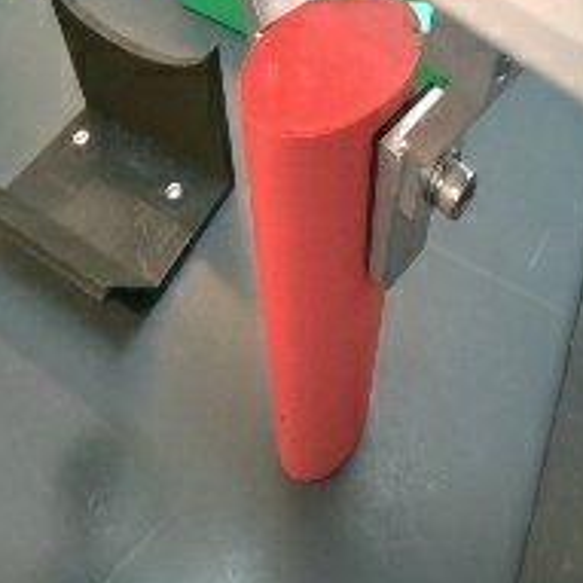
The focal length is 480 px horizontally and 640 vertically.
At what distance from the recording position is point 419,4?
0.31 metres

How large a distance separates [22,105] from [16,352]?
0.16m

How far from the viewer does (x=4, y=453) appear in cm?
23.3

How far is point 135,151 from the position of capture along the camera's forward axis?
1.035 ft

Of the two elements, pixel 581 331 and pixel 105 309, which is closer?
pixel 581 331

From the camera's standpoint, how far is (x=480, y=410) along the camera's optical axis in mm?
233

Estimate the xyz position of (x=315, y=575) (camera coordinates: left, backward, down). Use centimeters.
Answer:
(-1.1, -20.3, 9.2)

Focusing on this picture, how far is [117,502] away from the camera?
22.1 centimetres

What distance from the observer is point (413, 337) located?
9.99 inches

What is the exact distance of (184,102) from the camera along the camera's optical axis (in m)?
0.28

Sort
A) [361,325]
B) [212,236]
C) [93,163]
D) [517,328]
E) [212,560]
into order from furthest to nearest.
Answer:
1. [93,163]
2. [212,236]
3. [517,328]
4. [212,560]
5. [361,325]

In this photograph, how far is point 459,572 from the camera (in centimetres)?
20.0

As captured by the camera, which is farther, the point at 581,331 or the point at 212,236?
the point at 212,236

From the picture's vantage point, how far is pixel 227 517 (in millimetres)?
216

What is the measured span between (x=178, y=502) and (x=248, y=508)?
0.03 meters

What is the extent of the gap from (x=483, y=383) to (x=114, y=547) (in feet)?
0.61

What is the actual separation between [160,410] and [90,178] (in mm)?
132

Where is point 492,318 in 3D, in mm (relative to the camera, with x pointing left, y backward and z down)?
(-111, -256, 11)

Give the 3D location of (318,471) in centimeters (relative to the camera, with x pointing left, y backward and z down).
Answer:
(-1.3, -21.3, 6.1)

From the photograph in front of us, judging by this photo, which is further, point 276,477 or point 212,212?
point 212,212

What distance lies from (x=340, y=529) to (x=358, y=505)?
12 mm

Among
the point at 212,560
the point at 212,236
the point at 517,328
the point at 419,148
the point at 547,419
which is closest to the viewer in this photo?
the point at 419,148

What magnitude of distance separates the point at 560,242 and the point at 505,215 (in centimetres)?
3.4
